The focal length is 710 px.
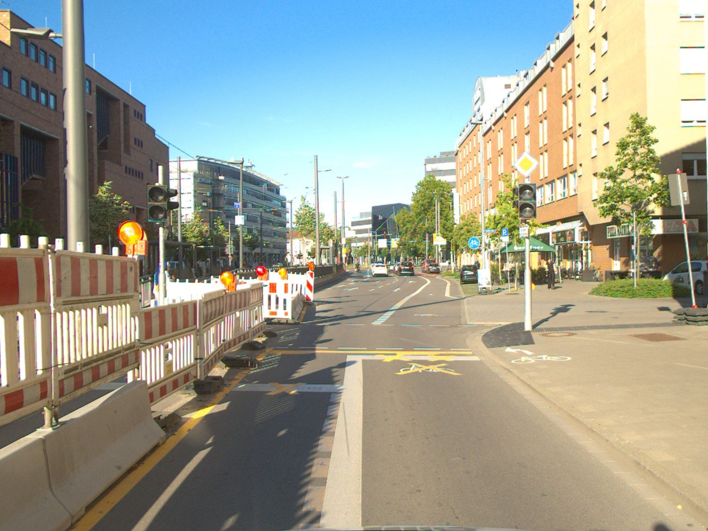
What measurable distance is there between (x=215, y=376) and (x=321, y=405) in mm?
1840

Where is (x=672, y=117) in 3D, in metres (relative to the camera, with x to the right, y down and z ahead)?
(17.26, -7.62, 38.05)

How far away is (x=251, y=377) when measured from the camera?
9.62 meters

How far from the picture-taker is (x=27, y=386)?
406 centimetres

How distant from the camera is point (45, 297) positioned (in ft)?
14.2

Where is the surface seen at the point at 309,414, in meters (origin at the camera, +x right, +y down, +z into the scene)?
(-0.45, 1.45, 7.35)

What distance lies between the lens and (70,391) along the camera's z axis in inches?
184

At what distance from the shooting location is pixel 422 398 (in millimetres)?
8248

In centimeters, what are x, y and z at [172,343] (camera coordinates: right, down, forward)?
(-192, 79, 768)

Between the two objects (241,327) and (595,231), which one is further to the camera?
(595,231)

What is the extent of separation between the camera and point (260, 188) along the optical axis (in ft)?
195

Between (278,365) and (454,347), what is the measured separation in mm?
3898

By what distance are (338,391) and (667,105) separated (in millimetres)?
35473

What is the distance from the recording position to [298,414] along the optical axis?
7357 mm

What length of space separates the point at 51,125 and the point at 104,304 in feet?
219

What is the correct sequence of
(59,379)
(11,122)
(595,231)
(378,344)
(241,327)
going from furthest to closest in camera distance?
1. (11,122)
2. (595,231)
3. (378,344)
4. (241,327)
5. (59,379)

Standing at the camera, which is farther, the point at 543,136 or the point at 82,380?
the point at 543,136

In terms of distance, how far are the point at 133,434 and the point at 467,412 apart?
3402 mm

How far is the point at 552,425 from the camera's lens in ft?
22.0

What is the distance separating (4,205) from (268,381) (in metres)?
57.2

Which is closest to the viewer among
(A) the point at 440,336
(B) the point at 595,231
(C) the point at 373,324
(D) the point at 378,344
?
(D) the point at 378,344

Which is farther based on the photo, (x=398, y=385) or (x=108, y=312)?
(x=398, y=385)

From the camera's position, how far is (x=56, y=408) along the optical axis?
4418 mm
